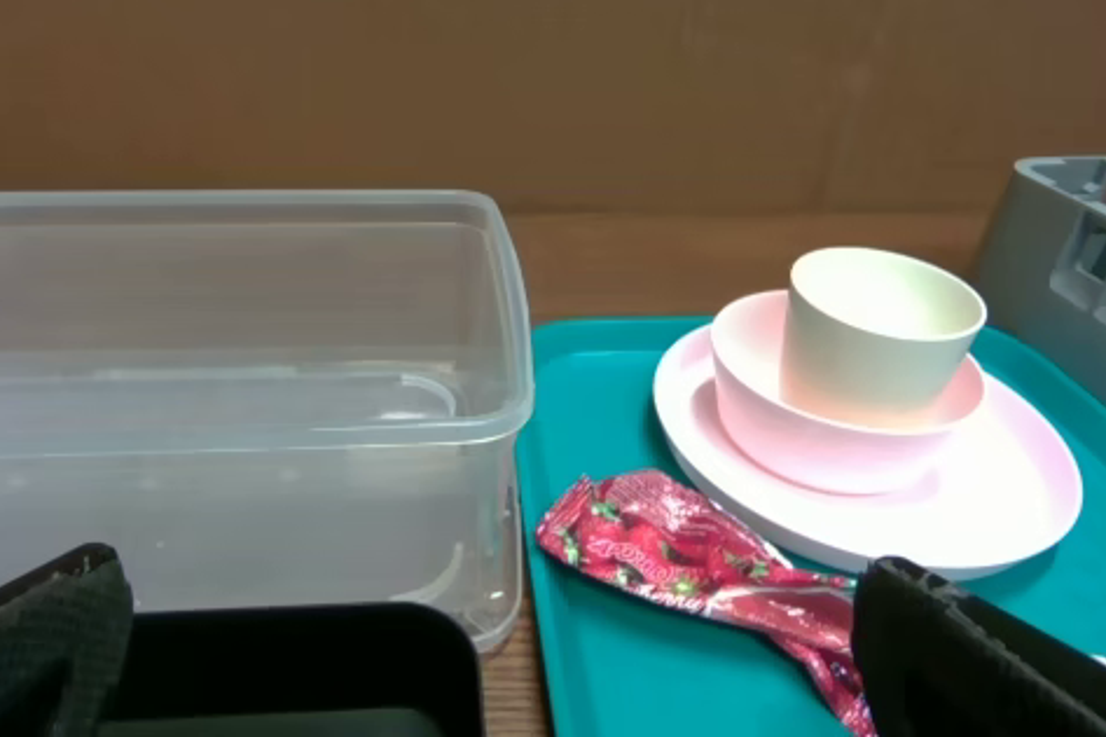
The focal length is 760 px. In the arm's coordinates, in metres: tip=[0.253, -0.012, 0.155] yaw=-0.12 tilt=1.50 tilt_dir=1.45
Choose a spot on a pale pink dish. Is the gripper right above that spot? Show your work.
Pale pink dish: pixel (810, 422)
Where the gripper would land: below the image
Offset right in the image: about 0.135 m
Offset up in the image: about 0.184 m
Image right, in the arm's axes = (cos(yaw), sin(yaw)) = (cos(-0.12), sin(-0.12)) = (0.993, -0.120)
Image up, in the arm's axes = (-sin(yaw), cos(yaw)) = (0.120, 0.993)
Move = offset right * image right + offset up * image up = 0.135 * (0.993, -0.120) + 0.184 * (0.120, 0.993) = (0.156, 0.167) m
Goal = tip + move = (0.253, -0.012) + (0.156, 0.167) = (0.409, 0.155) m
Distance to move = sqrt(0.156^2 + 0.167^2) = 0.229 m
Lined up (within 0.02 m)? 0.229 >= 0.02, so no
